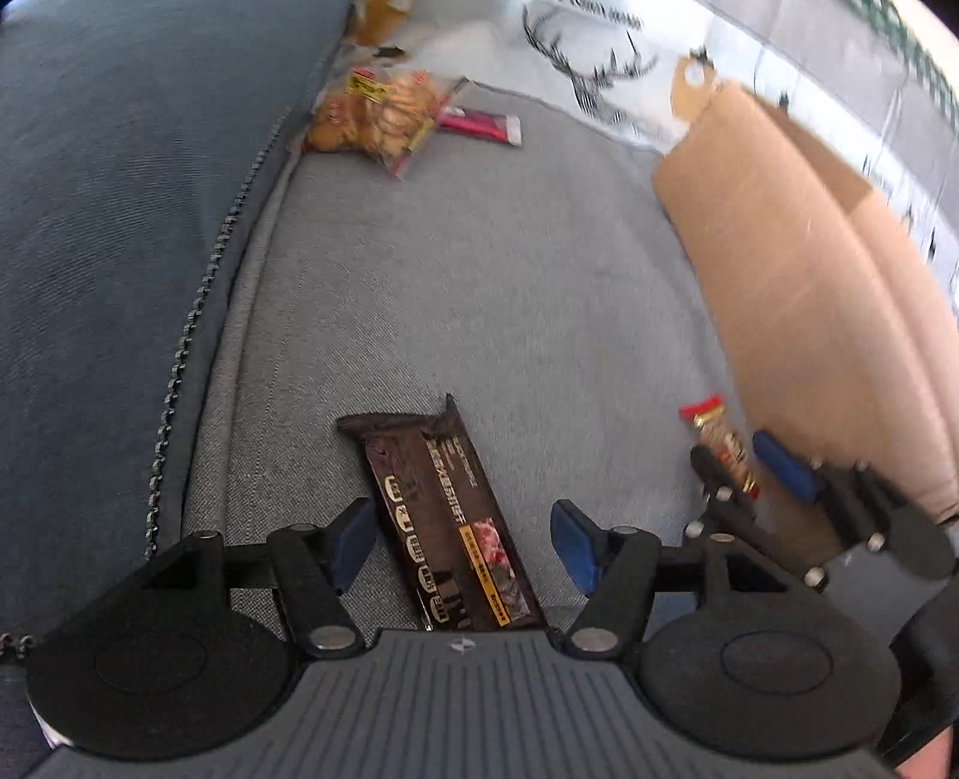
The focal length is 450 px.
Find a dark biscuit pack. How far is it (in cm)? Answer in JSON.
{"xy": [461, 566], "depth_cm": 14.7}
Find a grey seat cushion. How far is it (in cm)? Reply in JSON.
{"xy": [527, 282], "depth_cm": 24.2}
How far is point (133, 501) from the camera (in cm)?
10.1
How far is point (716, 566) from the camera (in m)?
0.076
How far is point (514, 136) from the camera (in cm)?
30.2
